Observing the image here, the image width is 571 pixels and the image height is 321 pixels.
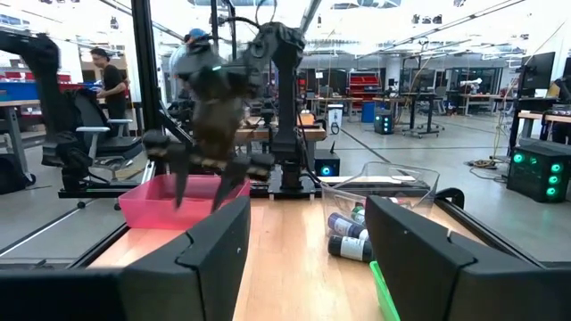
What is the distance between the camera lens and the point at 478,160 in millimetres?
4095

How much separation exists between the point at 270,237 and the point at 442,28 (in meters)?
5.91

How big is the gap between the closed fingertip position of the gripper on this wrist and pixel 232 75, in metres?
0.36

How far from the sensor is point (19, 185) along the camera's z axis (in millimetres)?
3252

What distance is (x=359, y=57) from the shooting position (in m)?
5.45

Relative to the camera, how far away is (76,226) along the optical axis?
247.9 cm

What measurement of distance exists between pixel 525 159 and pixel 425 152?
67.82 inches

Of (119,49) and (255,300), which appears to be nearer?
(255,300)

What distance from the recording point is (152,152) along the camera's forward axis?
40.3cm

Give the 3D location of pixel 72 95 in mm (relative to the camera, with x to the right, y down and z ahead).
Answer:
(-1903, -560, 2581)

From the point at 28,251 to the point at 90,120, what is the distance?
3.849ft

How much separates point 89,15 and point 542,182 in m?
6.39

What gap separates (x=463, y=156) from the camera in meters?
4.43

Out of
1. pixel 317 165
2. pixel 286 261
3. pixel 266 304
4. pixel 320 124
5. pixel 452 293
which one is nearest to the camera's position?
pixel 452 293

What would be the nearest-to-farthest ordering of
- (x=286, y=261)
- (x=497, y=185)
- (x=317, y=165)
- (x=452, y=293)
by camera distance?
(x=452, y=293) → (x=286, y=261) → (x=317, y=165) → (x=497, y=185)

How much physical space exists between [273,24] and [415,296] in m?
0.64

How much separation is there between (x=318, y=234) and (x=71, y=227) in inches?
105.34

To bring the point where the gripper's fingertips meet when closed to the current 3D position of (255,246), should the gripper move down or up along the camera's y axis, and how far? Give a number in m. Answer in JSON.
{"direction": "down", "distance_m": 0.147}

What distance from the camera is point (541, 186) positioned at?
9.260 ft

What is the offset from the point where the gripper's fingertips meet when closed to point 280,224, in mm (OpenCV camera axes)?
(-18, 125, 518)

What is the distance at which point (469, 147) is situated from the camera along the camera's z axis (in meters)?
4.93

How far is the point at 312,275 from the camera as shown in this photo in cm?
45.4

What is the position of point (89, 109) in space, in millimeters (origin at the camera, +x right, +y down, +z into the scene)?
(-1840, -462, 2717)

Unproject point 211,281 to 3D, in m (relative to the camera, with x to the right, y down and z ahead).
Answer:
(-0.016, 0.027, 0.063)

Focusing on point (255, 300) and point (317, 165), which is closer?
point (255, 300)

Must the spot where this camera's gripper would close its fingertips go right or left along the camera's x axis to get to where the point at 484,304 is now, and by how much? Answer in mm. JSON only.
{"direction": "right", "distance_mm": 27}

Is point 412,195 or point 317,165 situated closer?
point 412,195
